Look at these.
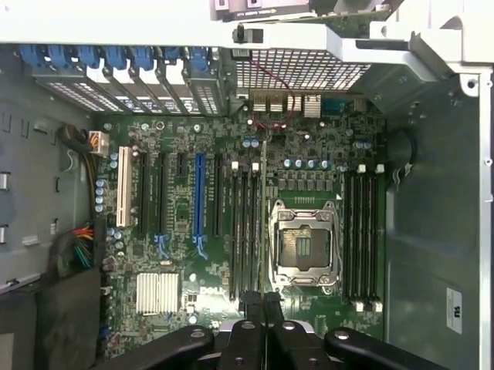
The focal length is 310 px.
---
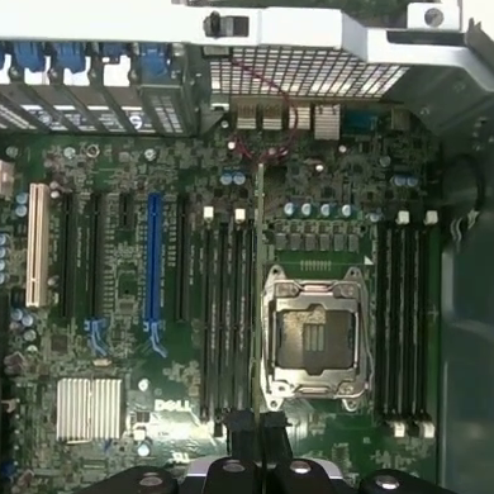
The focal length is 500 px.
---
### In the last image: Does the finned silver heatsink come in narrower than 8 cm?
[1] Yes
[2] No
1

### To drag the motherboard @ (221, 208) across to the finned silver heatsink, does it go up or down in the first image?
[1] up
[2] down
2

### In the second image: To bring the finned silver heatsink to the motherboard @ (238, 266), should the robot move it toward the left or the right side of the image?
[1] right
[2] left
1

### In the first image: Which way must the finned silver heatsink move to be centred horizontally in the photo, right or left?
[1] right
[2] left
1

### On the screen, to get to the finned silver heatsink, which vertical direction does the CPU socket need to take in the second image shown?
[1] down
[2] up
1

